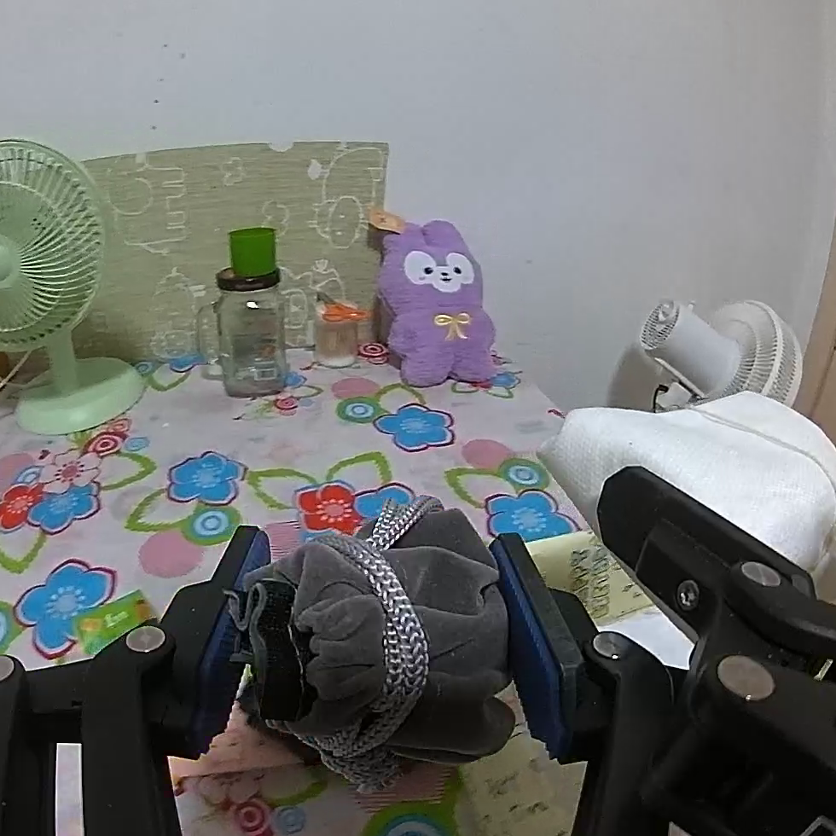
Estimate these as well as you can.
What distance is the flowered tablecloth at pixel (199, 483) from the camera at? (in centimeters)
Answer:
46.0 centimeters or so.
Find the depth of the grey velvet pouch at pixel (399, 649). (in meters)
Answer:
It's 0.077 meters away.
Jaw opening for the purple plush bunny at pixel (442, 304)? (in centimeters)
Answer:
Approximately 11.8 centimeters.
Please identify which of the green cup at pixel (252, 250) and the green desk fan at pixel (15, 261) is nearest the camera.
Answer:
the green desk fan
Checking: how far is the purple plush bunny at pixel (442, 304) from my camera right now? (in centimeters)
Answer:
About 63.1 centimeters.
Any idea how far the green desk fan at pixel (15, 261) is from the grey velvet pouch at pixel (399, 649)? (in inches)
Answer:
That's roughly 19.2 inches.
